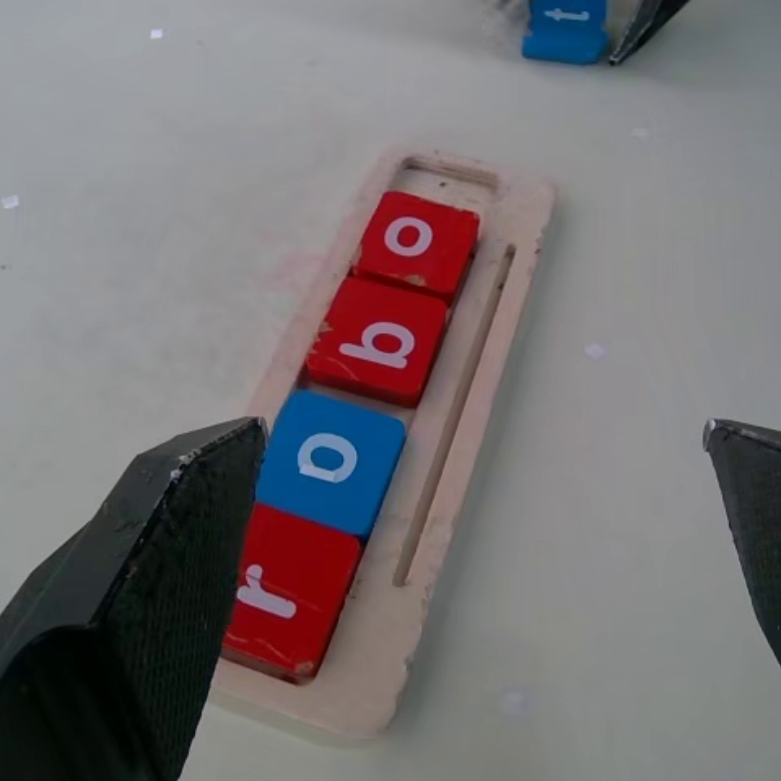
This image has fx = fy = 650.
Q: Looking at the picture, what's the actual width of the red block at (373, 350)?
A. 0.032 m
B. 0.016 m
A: A
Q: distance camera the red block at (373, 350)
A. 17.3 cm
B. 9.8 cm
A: A
